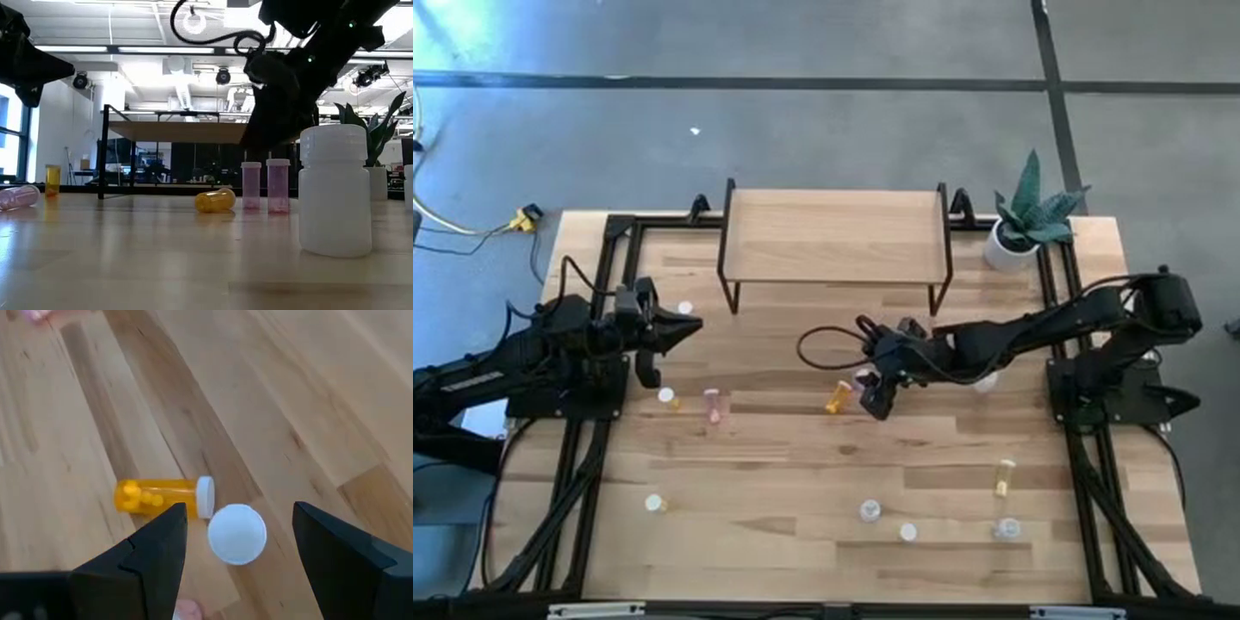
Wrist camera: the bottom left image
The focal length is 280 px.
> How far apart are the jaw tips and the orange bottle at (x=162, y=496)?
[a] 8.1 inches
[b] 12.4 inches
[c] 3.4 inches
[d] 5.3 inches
c
